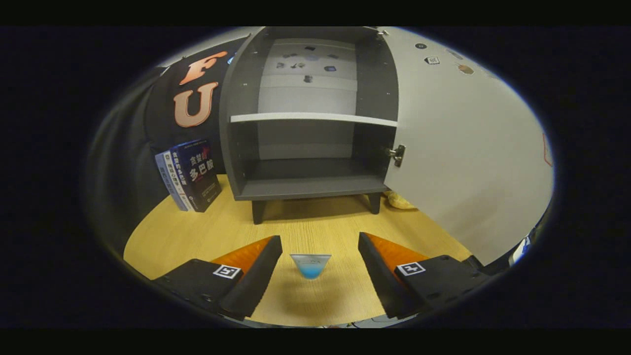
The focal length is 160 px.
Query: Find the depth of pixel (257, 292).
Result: 74 mm
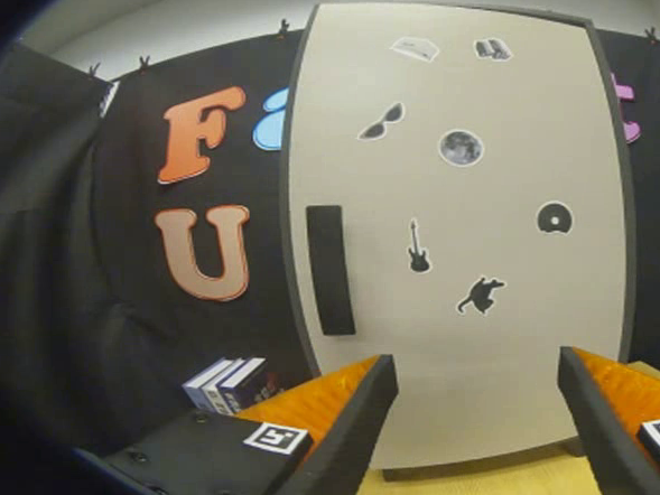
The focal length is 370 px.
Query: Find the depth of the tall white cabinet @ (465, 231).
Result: 352 mm
